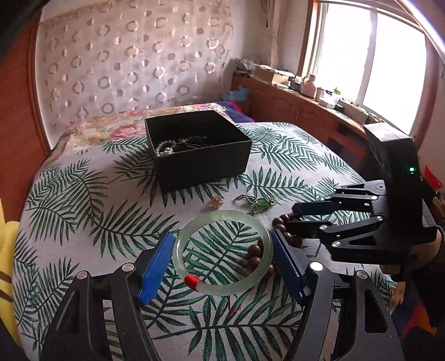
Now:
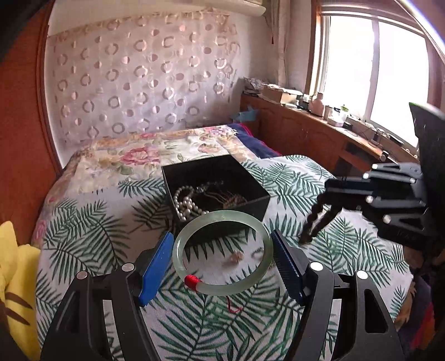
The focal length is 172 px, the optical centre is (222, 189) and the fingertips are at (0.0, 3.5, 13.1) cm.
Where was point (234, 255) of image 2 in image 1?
[213, 200]
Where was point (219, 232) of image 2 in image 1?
[198, 179]
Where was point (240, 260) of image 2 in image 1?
[219, 205]
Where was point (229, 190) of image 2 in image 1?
[211, 142]
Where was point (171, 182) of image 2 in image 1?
[154, 136]
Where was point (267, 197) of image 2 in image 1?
[249, 141]
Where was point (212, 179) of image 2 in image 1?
[195, 134]
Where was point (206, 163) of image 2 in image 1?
[190, 116]
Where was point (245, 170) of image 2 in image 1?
[228, 121]
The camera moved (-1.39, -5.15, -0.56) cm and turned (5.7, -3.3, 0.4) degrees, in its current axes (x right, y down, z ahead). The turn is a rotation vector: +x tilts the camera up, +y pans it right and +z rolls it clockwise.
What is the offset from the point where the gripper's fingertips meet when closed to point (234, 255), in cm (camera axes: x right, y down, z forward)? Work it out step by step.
Same point in image 1: (213, 200)
Lens distortion: too large to triangulate
Depth ~ 20.6 cm
Right of the camera ~ 1.5 cm
Down from the camera ~ 8.4 cm
From the fingertips = (right, down, depth) - fingertips = (1.5, 8.4, 20.6) - (0.0, 3.5, 13.1) = (1.5, 4.9, 7.5) cm
Is that point where the fingertips would close? no
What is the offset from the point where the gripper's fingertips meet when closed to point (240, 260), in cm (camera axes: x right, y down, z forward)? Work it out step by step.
Same point in image 1: (219, 205)
Lens distortion: too large to triangulate
Depth ~ 20.6 cm
Right of the camera ~ 2.3 cm
Down from the camera ~ 9.2 cm
From the fingertips = (right, down, depth) - fingertips = (2.3, 9.2, 20.6) - (0.0, 3.5, 13.1) = (2.3, 5.7, 7.5) cm
Is that point where the fingertips would close? no
